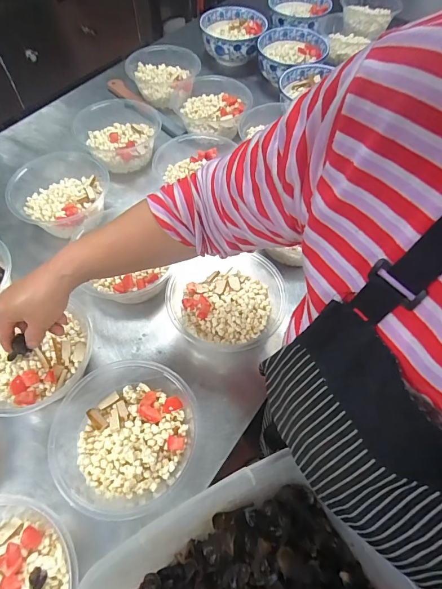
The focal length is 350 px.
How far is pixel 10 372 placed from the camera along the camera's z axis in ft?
1.51

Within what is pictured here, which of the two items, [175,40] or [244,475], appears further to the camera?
[175,40]

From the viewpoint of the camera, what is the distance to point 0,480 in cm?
45.2

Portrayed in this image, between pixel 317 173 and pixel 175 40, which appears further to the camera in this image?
pixel 175 40

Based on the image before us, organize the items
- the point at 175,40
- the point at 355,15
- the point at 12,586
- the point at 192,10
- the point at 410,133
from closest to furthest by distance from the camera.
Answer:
the point at 410,133 → the point at 12,586 → the point at 175,40 → the point at 355,15 → the point at 192,10

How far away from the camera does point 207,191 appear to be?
355mm

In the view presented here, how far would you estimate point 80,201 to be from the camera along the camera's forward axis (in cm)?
61.8

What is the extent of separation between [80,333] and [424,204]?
44.6 cm

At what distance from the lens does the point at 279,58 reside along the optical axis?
0.85 metres

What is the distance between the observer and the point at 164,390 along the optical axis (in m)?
0.46

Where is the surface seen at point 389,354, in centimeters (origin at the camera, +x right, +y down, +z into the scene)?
(10.1, 3.6, 20.9)

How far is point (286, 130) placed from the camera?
0.26 m

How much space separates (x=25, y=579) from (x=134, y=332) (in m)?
0.30

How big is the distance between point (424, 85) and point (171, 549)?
1.443 feet

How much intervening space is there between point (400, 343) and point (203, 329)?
1.061ft

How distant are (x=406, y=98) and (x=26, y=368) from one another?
0.50 m

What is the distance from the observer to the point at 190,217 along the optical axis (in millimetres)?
364

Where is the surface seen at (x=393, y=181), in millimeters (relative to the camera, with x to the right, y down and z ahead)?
(98, -64, 197)

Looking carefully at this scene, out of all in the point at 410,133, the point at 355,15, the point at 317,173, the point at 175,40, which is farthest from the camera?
the point at 355,15

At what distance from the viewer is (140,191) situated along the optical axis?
0.70 metres

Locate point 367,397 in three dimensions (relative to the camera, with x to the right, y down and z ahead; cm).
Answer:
(9.1, 6.4, 21.7)

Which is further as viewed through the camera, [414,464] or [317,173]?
[317,173]

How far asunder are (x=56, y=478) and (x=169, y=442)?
15.2 cm
